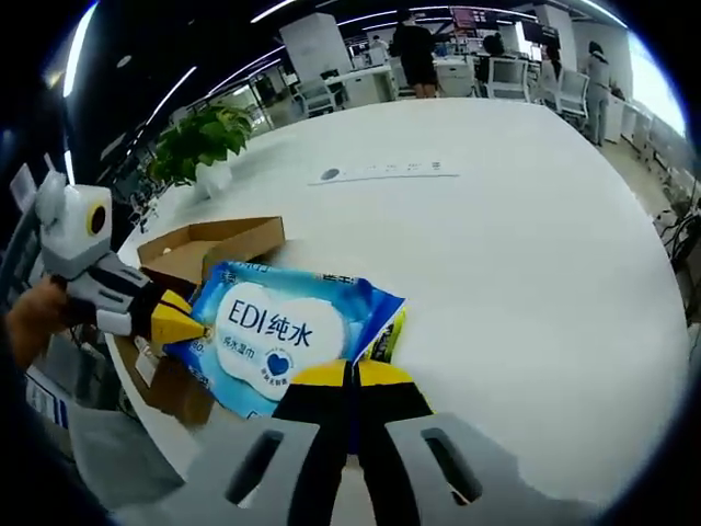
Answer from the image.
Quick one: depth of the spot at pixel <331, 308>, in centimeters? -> I'd estimate 14.2 cm.
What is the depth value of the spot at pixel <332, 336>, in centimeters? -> Approximately 13.3 cm.
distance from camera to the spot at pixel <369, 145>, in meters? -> Its depth is about 0.507 m.
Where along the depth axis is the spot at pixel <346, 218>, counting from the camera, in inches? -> It's roughly 13.6 in from the lens.
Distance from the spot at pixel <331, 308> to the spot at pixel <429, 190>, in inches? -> Roughly 10.7 in in a straight line.
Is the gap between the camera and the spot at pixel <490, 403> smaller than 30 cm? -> yes
